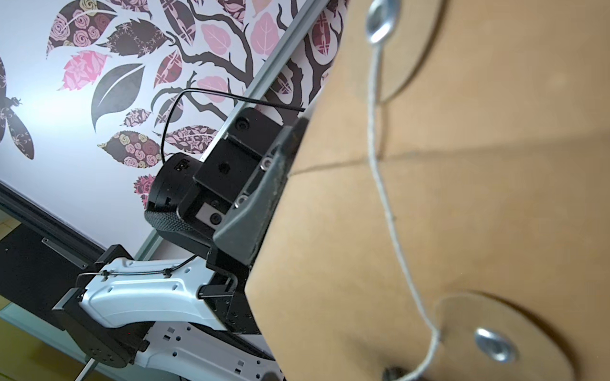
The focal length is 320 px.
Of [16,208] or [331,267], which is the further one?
[16,208]

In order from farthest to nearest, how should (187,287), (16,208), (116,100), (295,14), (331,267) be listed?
1. (16,208)
2. (116,100)
3. (295,14)
4. (187,287)
5. (331,267)

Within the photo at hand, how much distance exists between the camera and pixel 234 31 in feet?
2.039

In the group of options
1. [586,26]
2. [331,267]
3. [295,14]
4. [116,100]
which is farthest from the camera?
[116,100]

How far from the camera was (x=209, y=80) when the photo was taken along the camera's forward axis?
2.140ft

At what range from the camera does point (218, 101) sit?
665 mm

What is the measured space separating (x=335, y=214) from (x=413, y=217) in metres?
0.023

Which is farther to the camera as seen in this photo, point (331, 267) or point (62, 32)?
point (62, 32)

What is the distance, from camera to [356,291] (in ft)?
0.283

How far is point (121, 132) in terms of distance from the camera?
694 millimetres

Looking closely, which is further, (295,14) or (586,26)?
(295,14)

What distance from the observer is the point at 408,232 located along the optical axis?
0.215 feet

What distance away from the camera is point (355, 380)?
4.04 inches

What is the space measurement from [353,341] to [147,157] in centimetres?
71.3

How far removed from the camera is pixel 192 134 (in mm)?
689

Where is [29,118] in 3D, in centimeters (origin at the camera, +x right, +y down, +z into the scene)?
(-54.6, -13.2, 69.1)

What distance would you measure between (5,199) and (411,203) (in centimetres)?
92.3

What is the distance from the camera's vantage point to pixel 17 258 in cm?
79.3

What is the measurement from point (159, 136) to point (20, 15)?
0.291m

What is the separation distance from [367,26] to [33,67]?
0.816m

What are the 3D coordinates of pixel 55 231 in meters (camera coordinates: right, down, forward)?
(-0.544, 0.086, 0.746)

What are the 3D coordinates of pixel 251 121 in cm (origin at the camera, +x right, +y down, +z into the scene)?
(-2.6, -3.3, 16.8)

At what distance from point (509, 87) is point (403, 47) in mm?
19
